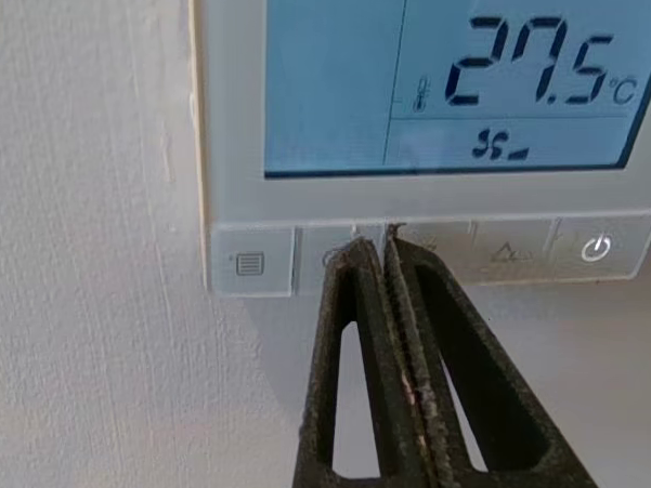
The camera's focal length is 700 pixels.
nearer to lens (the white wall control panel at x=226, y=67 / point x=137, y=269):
The white wall control panel at x=226, y=67.
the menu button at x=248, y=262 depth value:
5.1 inches.
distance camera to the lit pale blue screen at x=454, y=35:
4.5 inches.
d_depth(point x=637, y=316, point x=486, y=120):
2.2 inches.
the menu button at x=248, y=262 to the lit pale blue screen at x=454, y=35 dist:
2.1 inches.
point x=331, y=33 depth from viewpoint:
4.3 inches.
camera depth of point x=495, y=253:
5.4 inches.
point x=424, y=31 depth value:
4.4 inches.
